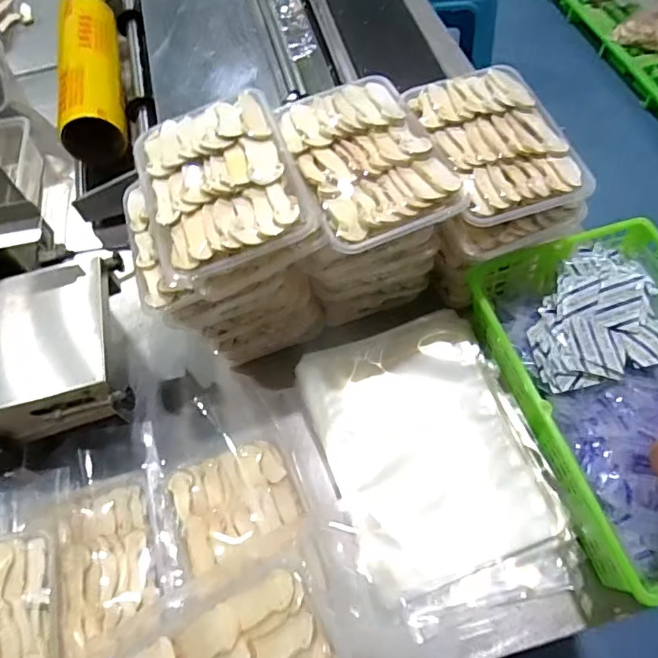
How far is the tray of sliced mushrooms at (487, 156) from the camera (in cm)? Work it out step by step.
Opposite edges: (464, 74), (537, 213)
Actual size ≈ 15.6 cm
Apparent size = √((537 − 464)² + (213 − 74)²) = 157 px
Focal length ≈ 520 px
Distance = focal length × actual size ÷ apparent size = 520 × 15.6 ÷ 157 = 51.7 cm
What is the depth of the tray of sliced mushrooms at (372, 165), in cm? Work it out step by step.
Opposite edges: (335, 88), (408, 233)
Actual size ≈ 15.3 cm
Apparent size = √((408 − 335)² + (233 − 88)²) = 162 px
Distance = focal length × actual size ÷ apparent size = 520 × 15.3 ÷ 162 = 49.1 cm
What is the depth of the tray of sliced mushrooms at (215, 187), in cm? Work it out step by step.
Opposite edges: (154, 241), (305, 183)
Actual size ≈ 14.6 cm
Apparent size = √((305 − 154)² + (241 − 183)²) = 162 px
Distance = focal length × actual size ÷ apparent size = 520 × 14.6 ÷ 162 = 46.9 cm
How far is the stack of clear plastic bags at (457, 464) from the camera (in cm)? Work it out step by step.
Opposite edges: (392, 329), (502, 657)
Actual size ≈ 36.4 cm
Apparent size = √((502 − 392)² + (657 − 329)²) = 346 px
Distance = focal length × actual size ÷ apparent size = 520 × 36.4 ÷ 346 = 54.7 cm
